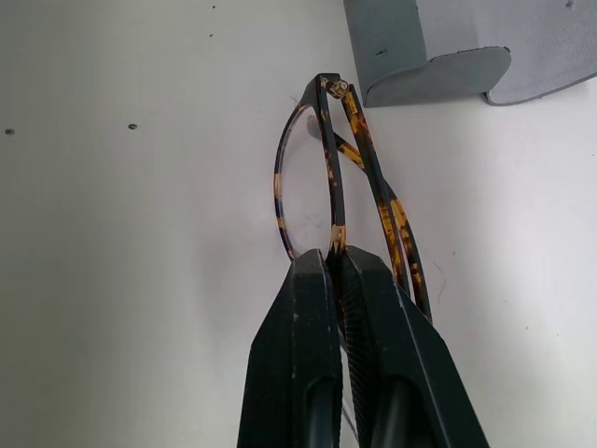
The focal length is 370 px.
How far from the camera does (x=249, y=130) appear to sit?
0.442 feet

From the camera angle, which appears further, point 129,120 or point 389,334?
point 129,120

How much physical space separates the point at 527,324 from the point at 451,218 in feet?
0.170

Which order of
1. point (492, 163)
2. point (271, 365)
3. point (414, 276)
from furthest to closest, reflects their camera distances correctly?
point (492, 163) → point (414, 276) → point (271, 365)

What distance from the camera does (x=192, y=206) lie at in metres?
0.127

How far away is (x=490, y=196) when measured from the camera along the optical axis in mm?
150

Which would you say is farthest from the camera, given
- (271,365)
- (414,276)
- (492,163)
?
(492,163)

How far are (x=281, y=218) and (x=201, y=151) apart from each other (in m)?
0.037

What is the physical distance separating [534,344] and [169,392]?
0.137 metres

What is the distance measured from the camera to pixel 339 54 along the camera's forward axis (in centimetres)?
14.5

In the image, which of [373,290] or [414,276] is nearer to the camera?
[373,290]

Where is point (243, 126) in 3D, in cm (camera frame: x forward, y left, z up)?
(13.5, 1.9, 3.5)

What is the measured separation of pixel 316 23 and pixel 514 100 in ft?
0.302

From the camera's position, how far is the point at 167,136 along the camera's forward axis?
0.421 feet

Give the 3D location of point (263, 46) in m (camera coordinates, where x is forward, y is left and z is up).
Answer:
(0.141, 0.012, 0.068)

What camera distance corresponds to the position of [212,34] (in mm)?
138

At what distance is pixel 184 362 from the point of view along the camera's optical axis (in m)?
0.118

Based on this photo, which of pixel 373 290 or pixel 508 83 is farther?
pixel 508 83

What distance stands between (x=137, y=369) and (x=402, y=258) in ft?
0.289

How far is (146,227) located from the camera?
0.122 m

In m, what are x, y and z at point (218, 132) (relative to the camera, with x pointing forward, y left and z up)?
(0.132, 0.028, 0.033)

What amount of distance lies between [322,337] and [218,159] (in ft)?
0.282

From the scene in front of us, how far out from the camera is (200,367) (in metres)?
0.119
